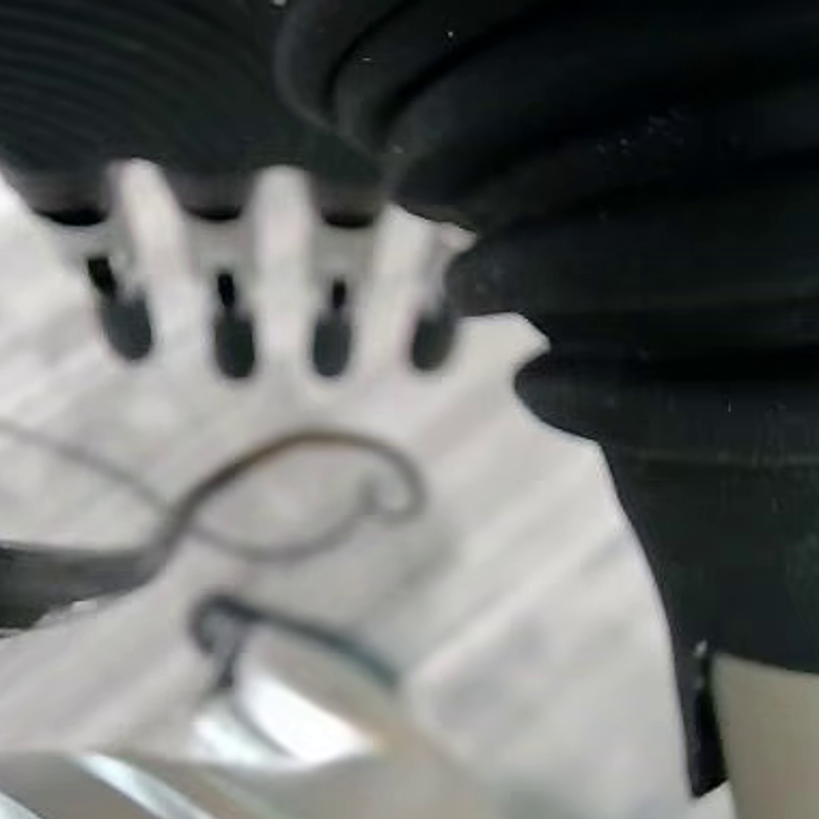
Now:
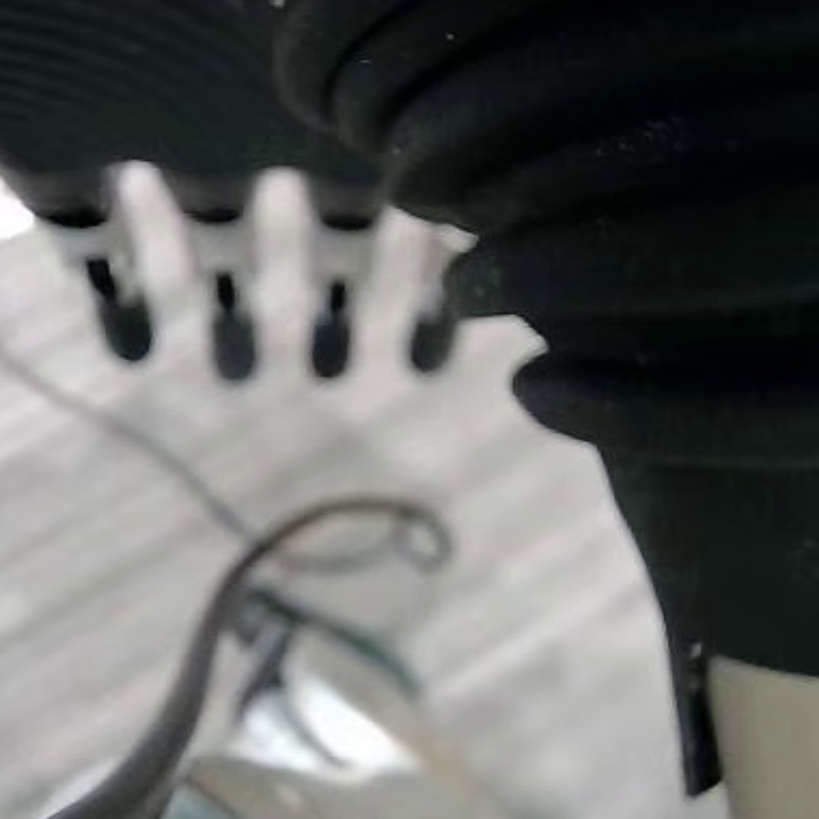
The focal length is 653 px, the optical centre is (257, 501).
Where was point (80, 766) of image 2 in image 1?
hidden
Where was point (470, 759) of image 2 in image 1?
[453, 739]
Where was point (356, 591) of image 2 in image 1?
[318, 583]
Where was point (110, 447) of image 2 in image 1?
[53, 466]
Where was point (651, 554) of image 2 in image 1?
on the gripper
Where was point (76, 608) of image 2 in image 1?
[32, 636]
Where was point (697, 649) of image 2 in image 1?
on the gripper
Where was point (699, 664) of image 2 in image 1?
on the gripper
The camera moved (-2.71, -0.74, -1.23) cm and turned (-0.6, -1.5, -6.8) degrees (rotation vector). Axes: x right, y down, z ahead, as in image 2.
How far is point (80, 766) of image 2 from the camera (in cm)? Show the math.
In image 1: hidden, so can't triangulate
Depth ≈ 53.1 cm
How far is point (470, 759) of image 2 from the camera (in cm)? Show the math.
In image 1: (453, 739)
Lens distortion: small
Without the rotation = (453, 739) rotated by (0.6, 1.5, 6.8) degrees = (442, 756)
Parallax in x = 442 − 470 = -28 px
Pixels from centre = 442 − 257 = 185 px
Depth = (focal length × move right − pixels from centre × move ahead) ÷ parallax = (653 × (-2.71) − 185 × (-1.23)) ÷ (-28) = (-1769.63 − (-227.55)) ÷ (-28) = -1542.08 ÷ (-28) = 55.1 cm
